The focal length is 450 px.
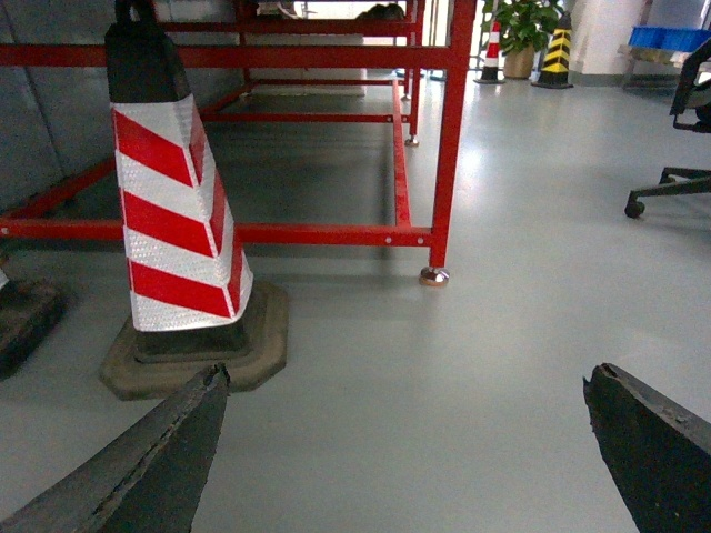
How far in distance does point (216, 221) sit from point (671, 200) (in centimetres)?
173.8

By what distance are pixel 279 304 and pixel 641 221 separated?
4.251 ft

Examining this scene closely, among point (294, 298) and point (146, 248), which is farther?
point (294, 298)

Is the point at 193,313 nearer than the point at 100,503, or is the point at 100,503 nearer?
the point at 100,503

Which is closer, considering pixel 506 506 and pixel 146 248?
pixel 506 506

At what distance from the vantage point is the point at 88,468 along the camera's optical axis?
71mm

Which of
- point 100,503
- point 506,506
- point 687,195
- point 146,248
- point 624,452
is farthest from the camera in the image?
point 687,195

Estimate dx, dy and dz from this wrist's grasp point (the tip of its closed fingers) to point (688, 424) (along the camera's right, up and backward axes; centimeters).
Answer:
(4.6, -0.3, 2.6)

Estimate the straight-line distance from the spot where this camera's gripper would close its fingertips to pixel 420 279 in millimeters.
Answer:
1120

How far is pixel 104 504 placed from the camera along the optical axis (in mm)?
64

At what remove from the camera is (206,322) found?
0.863 meters

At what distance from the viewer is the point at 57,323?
1.045 metres

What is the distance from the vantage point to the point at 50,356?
948 mm

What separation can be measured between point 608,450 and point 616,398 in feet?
0.043

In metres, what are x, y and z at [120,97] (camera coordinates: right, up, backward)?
(-0.379, 0.281, -0.692)

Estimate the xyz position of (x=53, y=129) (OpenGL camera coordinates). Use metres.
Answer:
(-1.094, 0.520, -1.565)

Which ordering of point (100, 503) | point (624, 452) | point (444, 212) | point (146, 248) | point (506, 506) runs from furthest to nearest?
point (444, 212) > point (146, 248) > point (506, 506) > point (624, 452) > point (100, 503)

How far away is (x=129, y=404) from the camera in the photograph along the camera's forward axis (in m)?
0.831

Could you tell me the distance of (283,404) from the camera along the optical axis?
0.831m

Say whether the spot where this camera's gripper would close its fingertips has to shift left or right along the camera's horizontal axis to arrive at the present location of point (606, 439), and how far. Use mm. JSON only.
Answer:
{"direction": "right", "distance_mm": 41}

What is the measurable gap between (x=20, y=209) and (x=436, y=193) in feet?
3.932

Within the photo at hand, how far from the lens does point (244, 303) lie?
923 mm

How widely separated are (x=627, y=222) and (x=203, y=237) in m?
1.426

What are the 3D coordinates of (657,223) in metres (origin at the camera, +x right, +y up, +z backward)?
(1.023, 0.181, -1.534)

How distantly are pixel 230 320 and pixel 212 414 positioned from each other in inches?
31.84

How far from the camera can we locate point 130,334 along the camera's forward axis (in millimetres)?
958

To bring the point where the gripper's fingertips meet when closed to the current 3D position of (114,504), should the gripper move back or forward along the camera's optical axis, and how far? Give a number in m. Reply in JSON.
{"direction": "back", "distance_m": 0.035}
